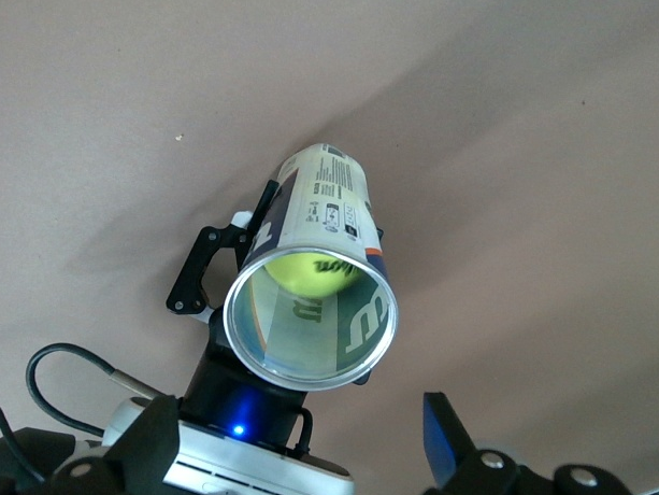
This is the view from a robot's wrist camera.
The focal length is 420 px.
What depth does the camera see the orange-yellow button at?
can't see any orange-yellow button
distance camera the ball
23.9 cm
